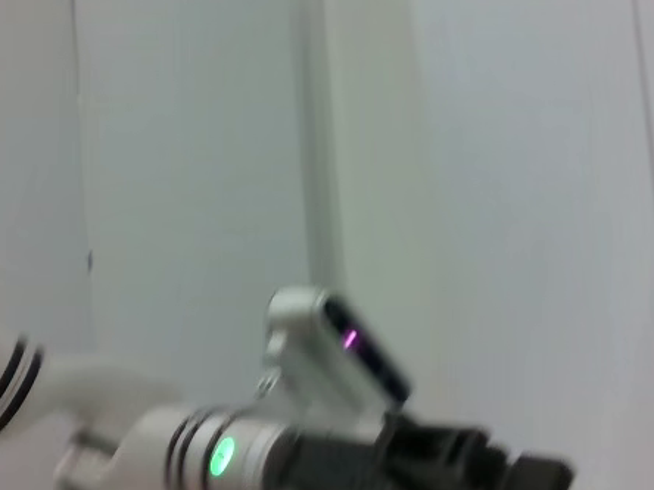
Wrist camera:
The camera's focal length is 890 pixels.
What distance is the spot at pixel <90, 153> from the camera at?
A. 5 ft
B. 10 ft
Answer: A
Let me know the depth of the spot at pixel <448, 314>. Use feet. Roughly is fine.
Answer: 4 ft
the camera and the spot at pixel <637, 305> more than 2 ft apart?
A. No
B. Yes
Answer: B
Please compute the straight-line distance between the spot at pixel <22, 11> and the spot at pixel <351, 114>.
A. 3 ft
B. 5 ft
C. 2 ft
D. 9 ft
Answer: C
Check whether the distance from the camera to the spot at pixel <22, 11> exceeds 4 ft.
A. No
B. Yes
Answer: B
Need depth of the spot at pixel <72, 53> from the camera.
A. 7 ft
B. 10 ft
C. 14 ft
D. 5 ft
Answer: D
